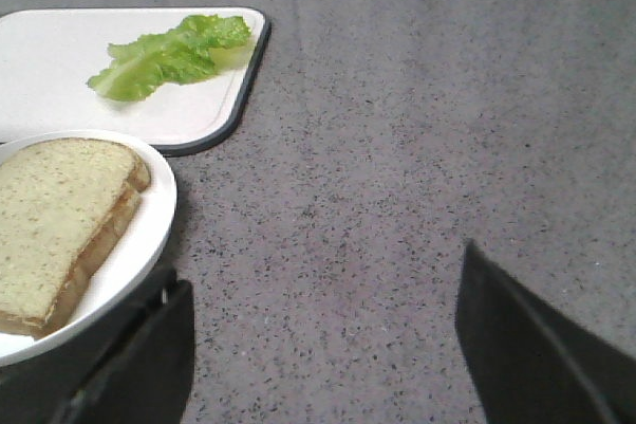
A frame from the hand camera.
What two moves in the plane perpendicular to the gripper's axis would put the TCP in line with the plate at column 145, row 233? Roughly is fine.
11cm left, 9cm down

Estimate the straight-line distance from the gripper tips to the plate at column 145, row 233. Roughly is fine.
23cm

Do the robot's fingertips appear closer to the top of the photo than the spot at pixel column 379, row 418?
yes

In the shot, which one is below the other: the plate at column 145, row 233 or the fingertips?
the fingertips

